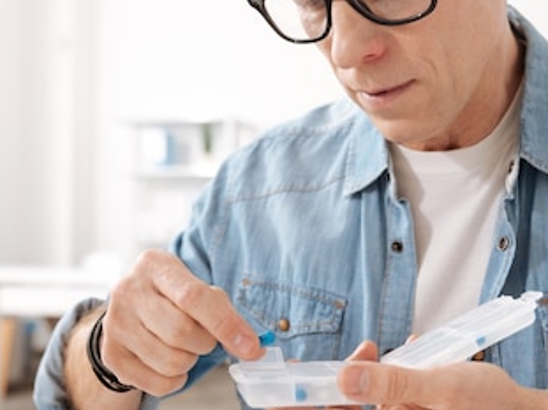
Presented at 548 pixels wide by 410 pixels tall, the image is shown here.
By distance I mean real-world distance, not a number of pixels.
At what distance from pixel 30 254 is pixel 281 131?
5.35 metres

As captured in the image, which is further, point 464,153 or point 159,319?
point 464,153

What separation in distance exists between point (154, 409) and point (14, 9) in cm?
565

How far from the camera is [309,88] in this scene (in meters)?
5.86

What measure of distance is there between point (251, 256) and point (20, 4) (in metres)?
5.58

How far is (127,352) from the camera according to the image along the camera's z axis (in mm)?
917

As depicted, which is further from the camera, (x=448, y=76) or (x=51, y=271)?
(x=51, y=271)

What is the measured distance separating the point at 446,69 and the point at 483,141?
178 millimetres

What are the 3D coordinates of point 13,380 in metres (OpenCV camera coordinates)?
(-1.52, 1.03, 5.07)

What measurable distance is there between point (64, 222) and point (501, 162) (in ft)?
17.7

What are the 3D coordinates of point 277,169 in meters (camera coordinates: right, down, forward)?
(0.01, -0.05, 1.26)

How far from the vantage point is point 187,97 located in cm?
618

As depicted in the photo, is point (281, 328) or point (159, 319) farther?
point (281, 328)

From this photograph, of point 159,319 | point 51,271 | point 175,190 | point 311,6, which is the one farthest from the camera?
point 175,190

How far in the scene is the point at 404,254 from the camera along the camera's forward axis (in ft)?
3.68

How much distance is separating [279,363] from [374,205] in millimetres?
410

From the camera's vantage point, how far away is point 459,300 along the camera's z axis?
1.11 m

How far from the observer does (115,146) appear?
21.0 feet

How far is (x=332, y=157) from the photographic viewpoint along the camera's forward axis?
1251 millimetres

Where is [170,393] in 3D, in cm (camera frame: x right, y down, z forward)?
(-12, 21, 98)

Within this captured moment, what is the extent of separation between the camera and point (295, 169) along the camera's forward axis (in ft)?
4.12

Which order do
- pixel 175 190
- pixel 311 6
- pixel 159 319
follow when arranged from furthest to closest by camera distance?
pixel 175 190, pixel 311 6, pixel 159 319

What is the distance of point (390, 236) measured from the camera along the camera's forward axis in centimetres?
114
